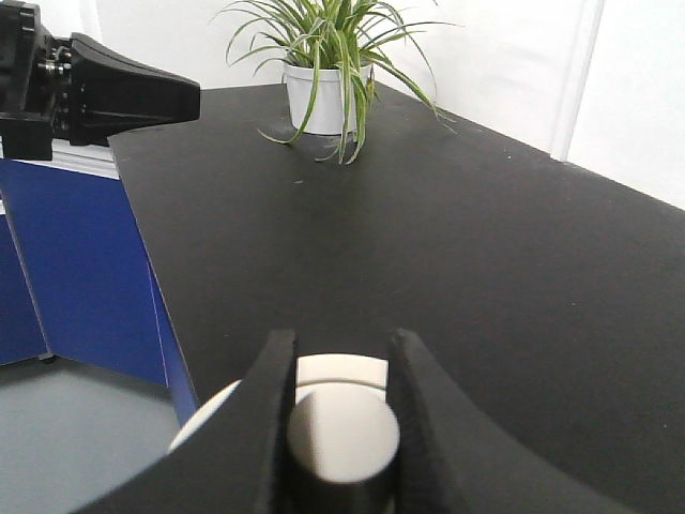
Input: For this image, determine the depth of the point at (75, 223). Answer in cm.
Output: Close to 123.9 centimetres.
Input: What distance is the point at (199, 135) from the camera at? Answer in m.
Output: Close to 1.073 metres.
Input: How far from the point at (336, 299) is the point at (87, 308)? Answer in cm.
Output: I'd say 103.1 centimetres.
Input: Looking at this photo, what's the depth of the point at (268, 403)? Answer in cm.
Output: About 8.7 centimetres.
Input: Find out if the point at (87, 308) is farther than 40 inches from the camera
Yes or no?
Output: Yes.
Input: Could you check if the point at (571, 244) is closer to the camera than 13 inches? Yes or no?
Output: No.
